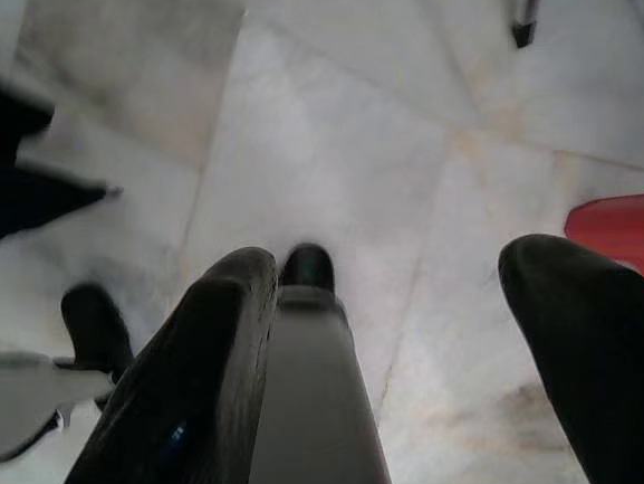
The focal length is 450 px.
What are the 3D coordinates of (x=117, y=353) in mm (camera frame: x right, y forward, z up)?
(-263, 580, -144)

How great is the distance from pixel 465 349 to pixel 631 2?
505mm

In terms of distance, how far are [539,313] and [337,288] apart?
21.14 inches

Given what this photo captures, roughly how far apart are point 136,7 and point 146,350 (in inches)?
26.72

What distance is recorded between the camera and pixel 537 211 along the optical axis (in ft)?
1.977

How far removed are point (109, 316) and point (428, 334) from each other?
0.431 meters

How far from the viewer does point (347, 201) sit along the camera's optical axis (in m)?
0.610

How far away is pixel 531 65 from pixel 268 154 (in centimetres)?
37.1

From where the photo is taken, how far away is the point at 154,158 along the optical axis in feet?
2.018

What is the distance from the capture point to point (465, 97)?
0.597 m

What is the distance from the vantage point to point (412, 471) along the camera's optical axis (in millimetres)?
636

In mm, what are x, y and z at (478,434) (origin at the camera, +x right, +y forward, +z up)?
(217, 626, -266)

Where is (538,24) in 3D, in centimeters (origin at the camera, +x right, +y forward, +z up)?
(28.7, 58.7, 28.9)

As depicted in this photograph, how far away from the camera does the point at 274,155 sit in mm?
609

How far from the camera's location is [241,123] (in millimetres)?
609

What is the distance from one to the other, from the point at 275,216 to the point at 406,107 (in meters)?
0.230

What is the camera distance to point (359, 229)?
24.09 inches

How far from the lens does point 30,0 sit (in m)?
0.614
